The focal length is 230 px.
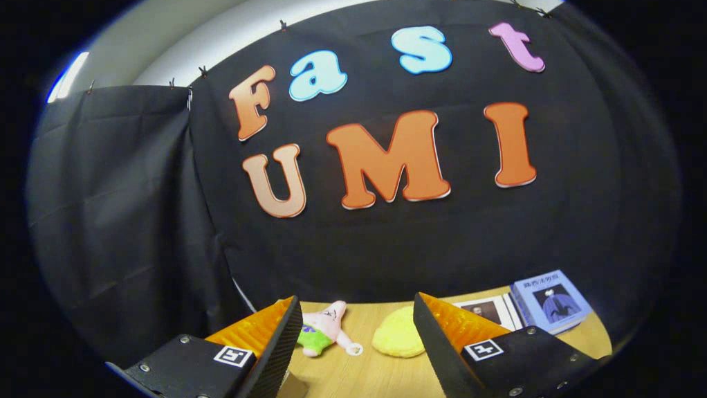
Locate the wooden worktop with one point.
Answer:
(376, 396)

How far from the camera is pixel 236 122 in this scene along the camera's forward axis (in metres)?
0.867

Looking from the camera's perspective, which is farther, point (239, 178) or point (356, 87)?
point (239, 178)

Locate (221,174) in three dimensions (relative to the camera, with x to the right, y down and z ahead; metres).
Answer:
(-0.632, -0.141, 0.957)

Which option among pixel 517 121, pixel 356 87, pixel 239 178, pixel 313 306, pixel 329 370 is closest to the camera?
pixel 329 370

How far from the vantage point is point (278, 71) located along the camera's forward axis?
738 millimetres

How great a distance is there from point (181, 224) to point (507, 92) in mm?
1401

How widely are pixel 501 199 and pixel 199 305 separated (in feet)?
4.263

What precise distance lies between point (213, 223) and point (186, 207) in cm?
17.0

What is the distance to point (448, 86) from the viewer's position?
56.2cm

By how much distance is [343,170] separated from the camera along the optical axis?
0.737 meters

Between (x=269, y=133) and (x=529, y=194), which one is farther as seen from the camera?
(x=269, y=133)

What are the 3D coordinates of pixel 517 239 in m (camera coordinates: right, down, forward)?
(0.526, 0.146, 0.579)

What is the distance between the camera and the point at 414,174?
66.1 cm

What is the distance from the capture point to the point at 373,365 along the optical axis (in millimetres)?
420

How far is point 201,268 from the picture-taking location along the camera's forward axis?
84.2cm

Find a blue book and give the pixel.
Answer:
(551, 300)

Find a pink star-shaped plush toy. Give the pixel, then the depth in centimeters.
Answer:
(329, 328), 52.7 centimeters

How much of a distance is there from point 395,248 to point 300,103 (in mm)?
670

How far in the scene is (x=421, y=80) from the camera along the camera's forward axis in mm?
583
